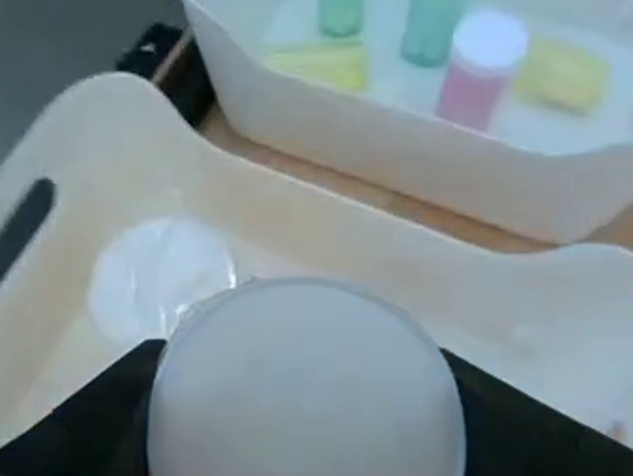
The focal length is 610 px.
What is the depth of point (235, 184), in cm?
22.2
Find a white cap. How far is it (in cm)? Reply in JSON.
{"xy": [491, 42], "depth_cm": 21.4}
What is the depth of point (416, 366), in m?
0.080
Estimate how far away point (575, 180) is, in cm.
21.1
